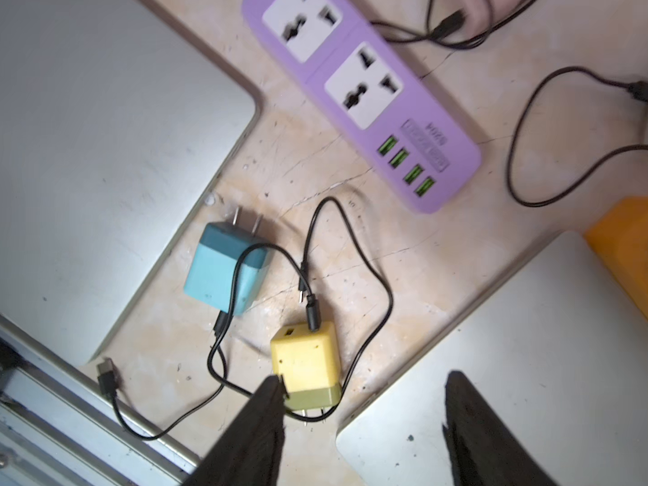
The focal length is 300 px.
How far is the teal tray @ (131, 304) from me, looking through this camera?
No teal tray visible
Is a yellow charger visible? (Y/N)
Y
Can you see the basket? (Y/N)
N
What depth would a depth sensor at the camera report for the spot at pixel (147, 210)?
Approx. 8.4 inches
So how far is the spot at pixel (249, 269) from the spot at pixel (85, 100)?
Approx. 5.8 inches
